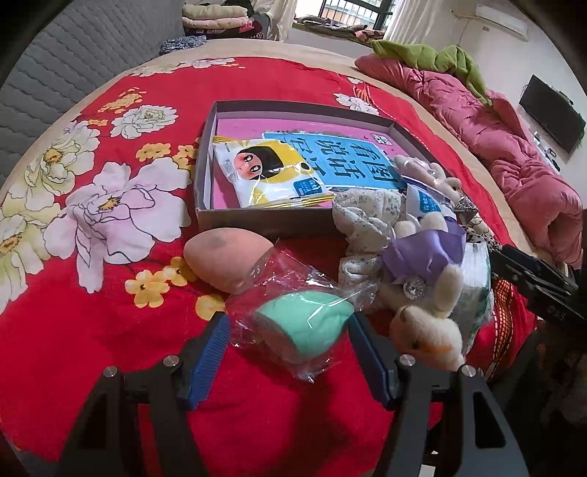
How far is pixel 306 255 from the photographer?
6.38 inches

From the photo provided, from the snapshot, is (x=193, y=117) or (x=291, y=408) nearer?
(x=291, y=408)

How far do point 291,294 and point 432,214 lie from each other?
10.7 centimetres

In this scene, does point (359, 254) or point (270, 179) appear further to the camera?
point (270, 179)

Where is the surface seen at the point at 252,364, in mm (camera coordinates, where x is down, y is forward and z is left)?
(61, 116, 22)

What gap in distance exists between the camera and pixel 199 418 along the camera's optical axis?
93mm

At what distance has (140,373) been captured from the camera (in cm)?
6.3

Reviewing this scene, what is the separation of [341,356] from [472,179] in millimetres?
486

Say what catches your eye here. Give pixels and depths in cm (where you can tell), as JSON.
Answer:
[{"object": "clear bag", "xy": [305, 327]}, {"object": "shallow box", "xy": [206, 176]}, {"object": "floral cloth", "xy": [367, 220], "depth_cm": 13.4}, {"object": "red floral blanket", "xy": [110, 206], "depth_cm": 13.5}, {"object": "snack packet", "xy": [268, 173], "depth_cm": 17.0}, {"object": "peach sponge", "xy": [226, 257], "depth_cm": 11.8}]

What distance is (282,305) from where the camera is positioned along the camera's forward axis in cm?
10.9

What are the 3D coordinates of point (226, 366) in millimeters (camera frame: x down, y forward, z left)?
(61, 111, 36)

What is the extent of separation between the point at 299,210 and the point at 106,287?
137 millimetres

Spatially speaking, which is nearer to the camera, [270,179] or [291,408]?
[291,408]

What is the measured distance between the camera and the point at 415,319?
109 millimetres

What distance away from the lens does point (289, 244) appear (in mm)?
163

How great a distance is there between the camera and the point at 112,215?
0.412 feet

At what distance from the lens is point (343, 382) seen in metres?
0.121

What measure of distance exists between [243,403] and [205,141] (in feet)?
0.695
